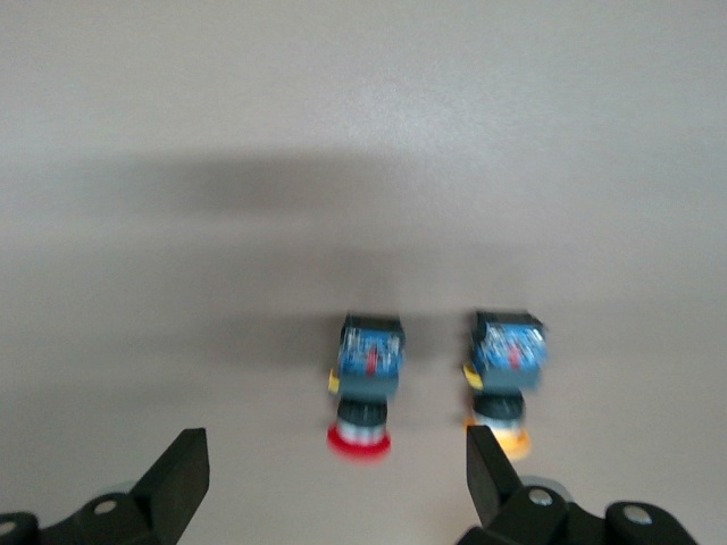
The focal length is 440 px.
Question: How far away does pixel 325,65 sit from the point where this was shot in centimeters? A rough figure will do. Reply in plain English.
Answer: By my estimate, pixel 325,65 is 22 centimetres from the camera.

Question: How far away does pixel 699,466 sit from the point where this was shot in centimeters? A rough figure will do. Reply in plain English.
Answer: By my estimate, pixel 699,466 is 29 centimetres from the camera.

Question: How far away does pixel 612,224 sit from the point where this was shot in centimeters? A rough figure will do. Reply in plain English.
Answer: By my estimate, pixel 612,224 is 24 centimetres from the camera.

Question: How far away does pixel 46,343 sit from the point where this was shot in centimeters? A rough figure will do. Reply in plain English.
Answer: By my estimate, pixel 46,343 is 26 centimetres from the camera.

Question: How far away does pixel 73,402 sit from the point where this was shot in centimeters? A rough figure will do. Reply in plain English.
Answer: By my estimate, pixel 73,402 is 27 centimetres from the camera.

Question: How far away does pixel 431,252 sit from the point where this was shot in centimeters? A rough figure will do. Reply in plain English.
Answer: By my estimate, pixel 431,252 is 25 centimetres from the camera.

